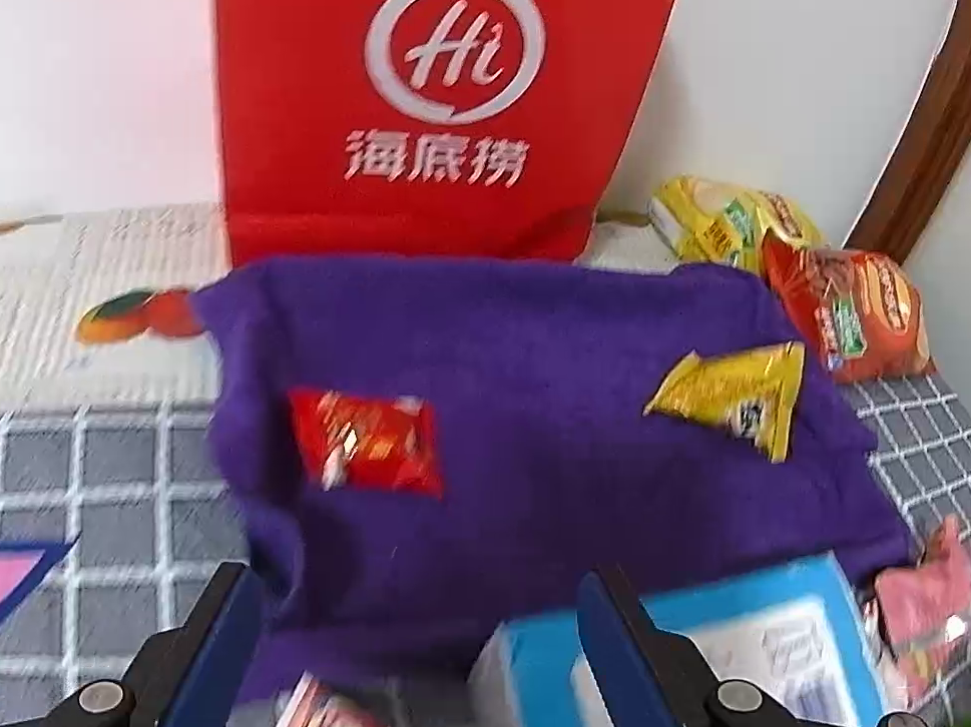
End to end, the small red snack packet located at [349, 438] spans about 6.4 centimetres.
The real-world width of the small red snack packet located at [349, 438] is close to 3.9 centimetres.
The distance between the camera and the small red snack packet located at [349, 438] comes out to 25.8 centimetres.
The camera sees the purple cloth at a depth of 33.8 centimetres.
